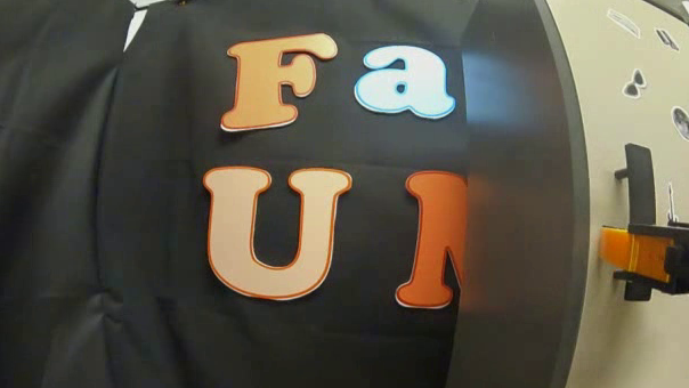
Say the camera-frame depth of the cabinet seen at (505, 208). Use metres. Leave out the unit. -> 0.437
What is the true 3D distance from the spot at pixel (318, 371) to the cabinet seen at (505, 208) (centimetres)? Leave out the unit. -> 54.0
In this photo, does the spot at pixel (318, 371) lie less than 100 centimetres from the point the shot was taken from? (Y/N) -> Y
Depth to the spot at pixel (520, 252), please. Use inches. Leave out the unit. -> 14.8
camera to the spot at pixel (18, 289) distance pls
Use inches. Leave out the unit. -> 18.6
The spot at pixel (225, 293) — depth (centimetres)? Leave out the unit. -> 73.6
